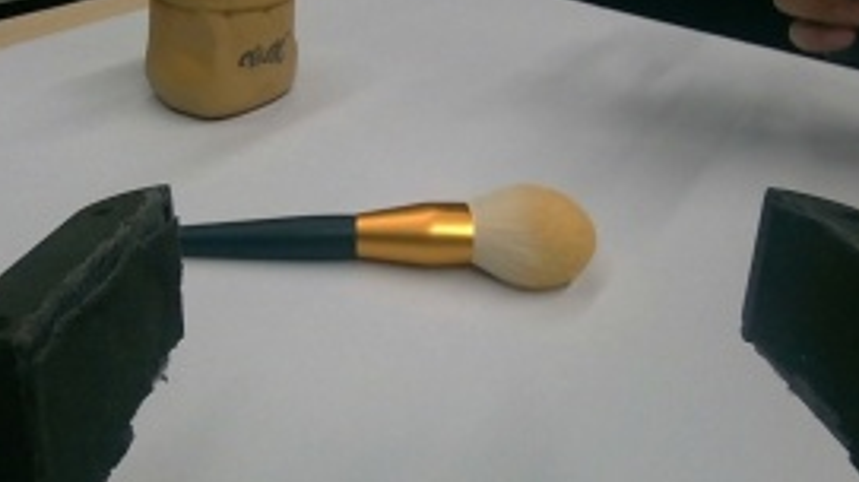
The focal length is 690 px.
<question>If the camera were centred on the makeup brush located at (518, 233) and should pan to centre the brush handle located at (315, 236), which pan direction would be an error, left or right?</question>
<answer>right</answer>
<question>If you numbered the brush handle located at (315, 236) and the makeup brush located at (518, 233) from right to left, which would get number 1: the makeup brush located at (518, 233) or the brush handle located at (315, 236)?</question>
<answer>the makeup brush</answer>
